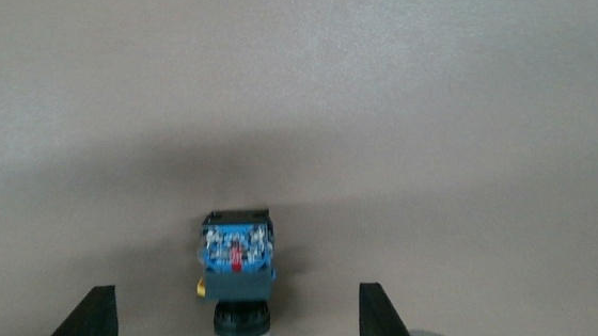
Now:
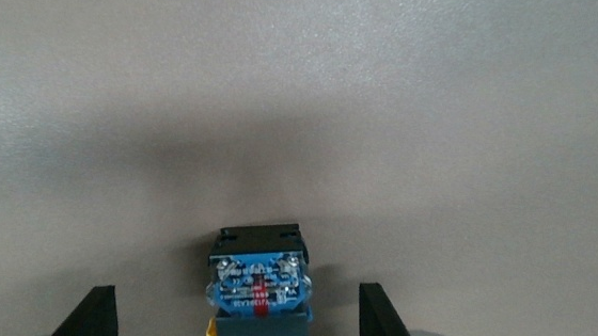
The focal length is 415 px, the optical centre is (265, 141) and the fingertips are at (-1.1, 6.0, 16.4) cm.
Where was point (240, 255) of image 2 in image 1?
[223, 226]
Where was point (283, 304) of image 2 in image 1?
[252, 264]
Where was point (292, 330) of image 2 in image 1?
[258, 283]
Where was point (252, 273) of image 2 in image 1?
[230, 240]
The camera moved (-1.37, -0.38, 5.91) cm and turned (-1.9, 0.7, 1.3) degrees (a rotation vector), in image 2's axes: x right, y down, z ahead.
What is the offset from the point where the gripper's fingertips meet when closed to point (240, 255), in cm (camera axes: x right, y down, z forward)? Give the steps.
In image 1: (223, 226)
Lens distortion: small
Corrected for the turn = (223, 226) rotated by (1.9, -0.7, -1.3) degrees = (220, 213)
Disparity in y = 213 - 255 = -42 px
Pixels from centre = 213 - 141 = 72 px
Depth = (focal length × move down - pixels from centre × move ahead) / disparity = (415 × (-0.38) - 72 × 5.91) / (-42) = (-157.7 - 425.52) / (-42) = -583.22 / (-42) = 13.9 cm
Right of the camera = (x - centre x) × depth / focal length = (240 - 265) × 13.9 / 415 = -0.8 cm
Down from the camera = (y - centre y) × depth / focal length = (255 - 141) × 13.9 / 415 = 3.8 cm
Offset = (right, down, depth) - fingertips = (-0.8, 3.8, 13.9) - (-1.1, 6.0, 16.4) = (0.3, -2.2, -2.5) cm
Between the fingers? no
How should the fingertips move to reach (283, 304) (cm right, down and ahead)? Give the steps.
In image 1: (252, 264)
Lens distortion: small
Corrected for the turn = (252, 264) rotated by (1.9, -0.7, -1.3) degrees = (250, 250)
Disparity in y = 250 - 304 = -54 px
Pixels from centre = 250 - 141 = 109 px
Depth = (focal length × move down - pixels from centre × move ahead) / disparity = (415 × (-0.38) - 109 × 5.91) / (-54) = (-157.7 - 644.19) / (-54) = -801.89 / (-54) = 14.8 cm
Right of the camera = (x - centre x) × depth / focal length = (283 - 265) × 14.8 / 415 = 0.6 cm
Down from the camera = (y - centre y) × depth / focal length = (304 - 141) × 14.8 / 415 = 5.8 cm
Offset = (right, down, depth) - fingertips = (0.6, 5.8, 14.8) - (-1.1, 6.0, 16.4) = (1.7, -0.2, -1.6) cm
Between the fingers? yes
